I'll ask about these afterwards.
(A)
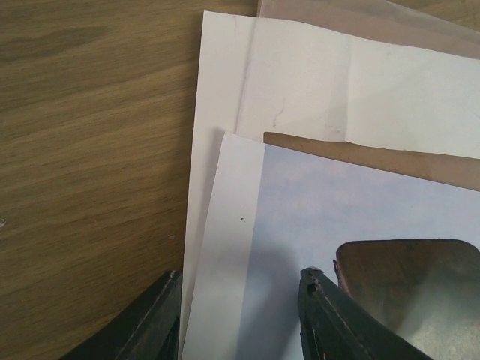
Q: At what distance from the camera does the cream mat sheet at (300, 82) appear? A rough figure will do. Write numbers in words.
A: twelve centimetres
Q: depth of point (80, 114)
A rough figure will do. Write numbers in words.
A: eleven centimetres
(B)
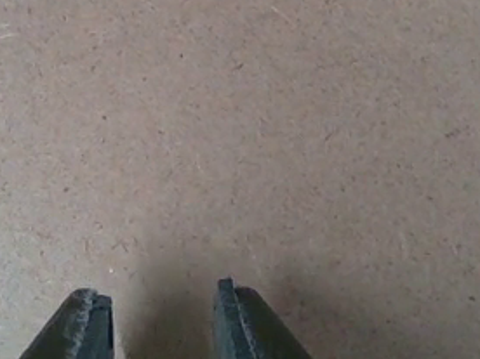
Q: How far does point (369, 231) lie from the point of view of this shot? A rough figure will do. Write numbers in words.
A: eleven centimetres
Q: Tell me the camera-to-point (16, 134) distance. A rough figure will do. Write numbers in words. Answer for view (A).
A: ten centimetres
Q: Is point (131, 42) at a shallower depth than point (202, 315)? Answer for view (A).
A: no
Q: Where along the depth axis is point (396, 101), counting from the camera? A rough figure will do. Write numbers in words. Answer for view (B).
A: eleven centimetres
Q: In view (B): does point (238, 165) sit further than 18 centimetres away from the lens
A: no
